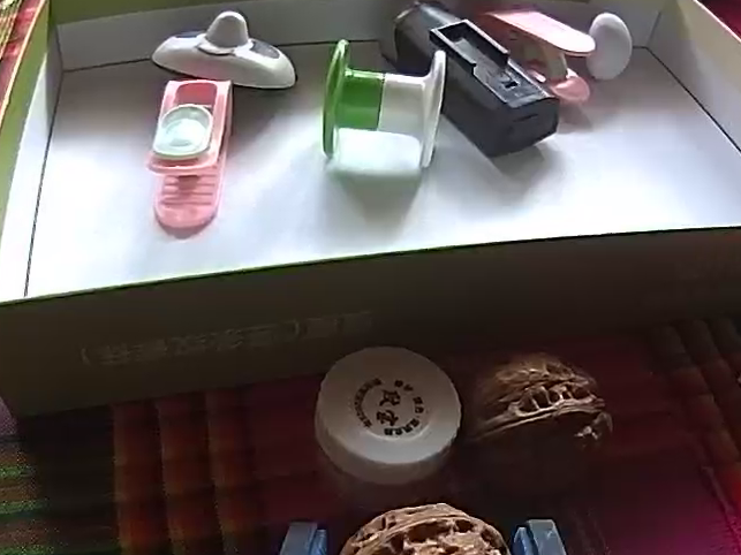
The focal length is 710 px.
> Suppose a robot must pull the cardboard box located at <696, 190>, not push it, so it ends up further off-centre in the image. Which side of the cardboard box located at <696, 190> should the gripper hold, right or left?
right
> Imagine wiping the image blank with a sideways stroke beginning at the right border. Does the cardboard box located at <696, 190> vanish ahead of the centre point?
yes
